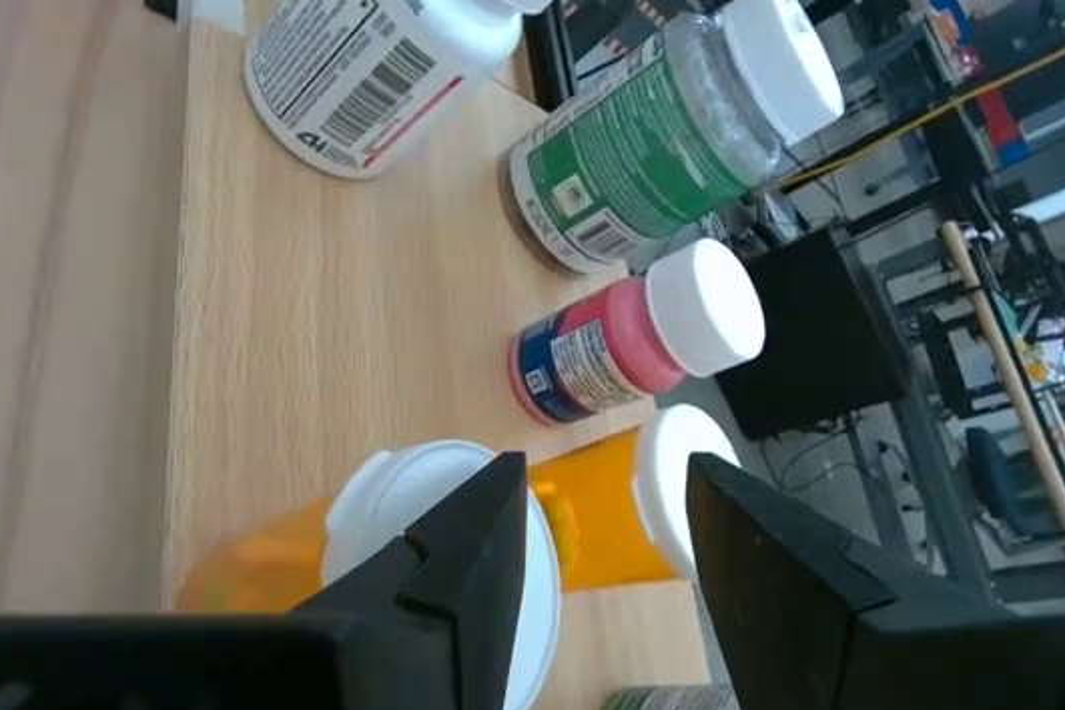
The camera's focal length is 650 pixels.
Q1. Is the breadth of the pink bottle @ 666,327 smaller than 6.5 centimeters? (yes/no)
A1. yes

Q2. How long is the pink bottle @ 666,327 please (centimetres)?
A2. 8.4 centimeters

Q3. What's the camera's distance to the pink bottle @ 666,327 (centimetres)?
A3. 18.2 centimeters

